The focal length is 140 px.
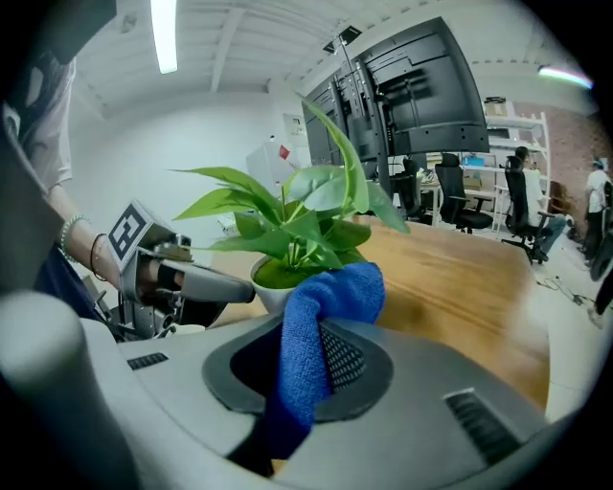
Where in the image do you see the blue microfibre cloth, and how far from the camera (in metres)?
[316,349], 0.075 metres

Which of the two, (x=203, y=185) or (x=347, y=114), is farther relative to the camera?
(x=203, y=185)

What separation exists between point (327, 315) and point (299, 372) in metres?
0.044

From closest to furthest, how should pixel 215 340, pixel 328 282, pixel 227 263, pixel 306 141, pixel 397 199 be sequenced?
pixel 215 340 < pixel 328 282 < pixel 227 263 < pixel 397 199 < pixel 306 141

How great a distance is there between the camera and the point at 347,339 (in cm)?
6.7

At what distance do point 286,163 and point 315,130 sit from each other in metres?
0.800

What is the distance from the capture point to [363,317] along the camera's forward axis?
0.360ft

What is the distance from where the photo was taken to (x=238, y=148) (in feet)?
5.796

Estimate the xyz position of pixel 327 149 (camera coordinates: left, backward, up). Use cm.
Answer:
(-17.3, -96.2, 71.5)

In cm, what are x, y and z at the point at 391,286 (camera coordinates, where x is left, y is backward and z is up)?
(-13.7, -20.3, -6.6)

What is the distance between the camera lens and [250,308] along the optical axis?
8.72 inches

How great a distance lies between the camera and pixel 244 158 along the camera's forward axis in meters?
1.849

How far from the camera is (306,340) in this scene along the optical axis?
7.7 centimetres

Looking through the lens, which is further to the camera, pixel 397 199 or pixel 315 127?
pixel 397 199

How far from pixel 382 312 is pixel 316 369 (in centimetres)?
13.9

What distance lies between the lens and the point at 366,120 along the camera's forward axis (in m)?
0.591

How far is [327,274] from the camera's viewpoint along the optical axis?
11.4cm

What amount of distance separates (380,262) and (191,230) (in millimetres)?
2284
